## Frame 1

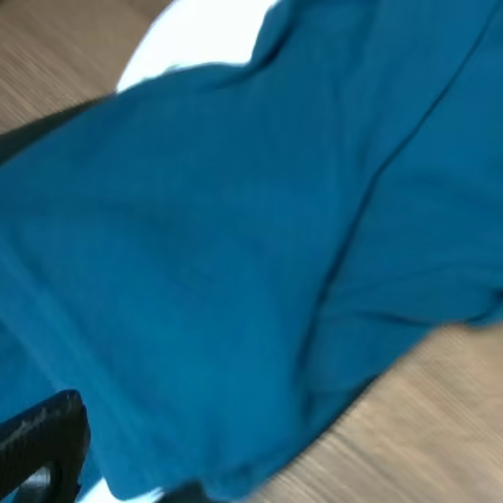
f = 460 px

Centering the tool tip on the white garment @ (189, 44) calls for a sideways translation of 62 millimeters to the left.
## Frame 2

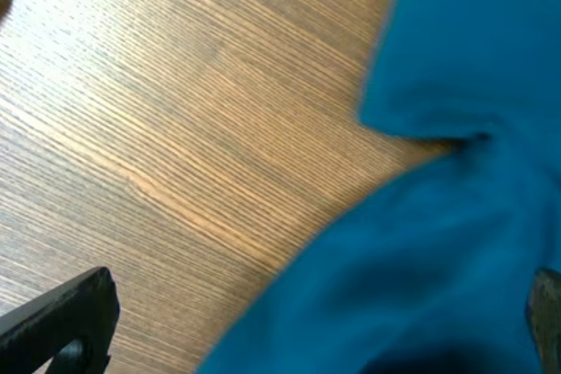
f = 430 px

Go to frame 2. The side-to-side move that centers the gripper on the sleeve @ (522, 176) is 136 millimeters to the right.
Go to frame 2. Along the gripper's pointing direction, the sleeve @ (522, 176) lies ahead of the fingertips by 181 millimeters.
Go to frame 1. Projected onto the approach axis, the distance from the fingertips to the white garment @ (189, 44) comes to 189 millimeters.
